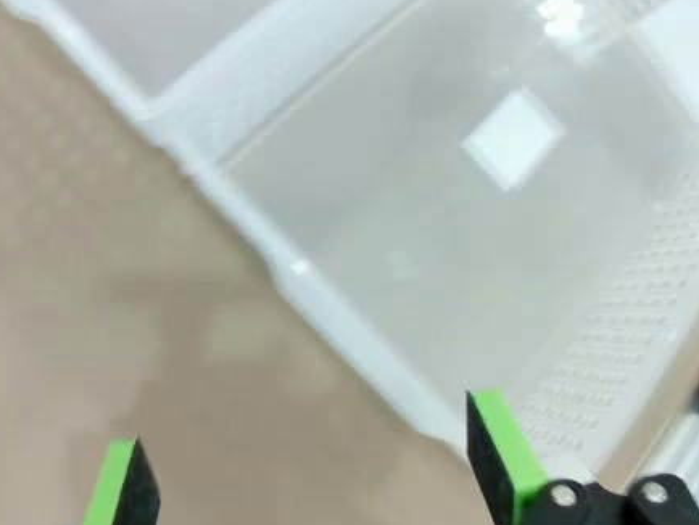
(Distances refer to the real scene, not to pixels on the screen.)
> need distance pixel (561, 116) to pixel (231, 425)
0.257 metres.
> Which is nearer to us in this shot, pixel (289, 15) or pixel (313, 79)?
Pixel (289, 15).
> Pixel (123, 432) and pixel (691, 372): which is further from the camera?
Pixel (691, 372).
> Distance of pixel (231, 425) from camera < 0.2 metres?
No.
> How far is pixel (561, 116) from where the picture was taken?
0.333 metres.
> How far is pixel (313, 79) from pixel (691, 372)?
0.300 metres.
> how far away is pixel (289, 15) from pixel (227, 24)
0.079 metres.
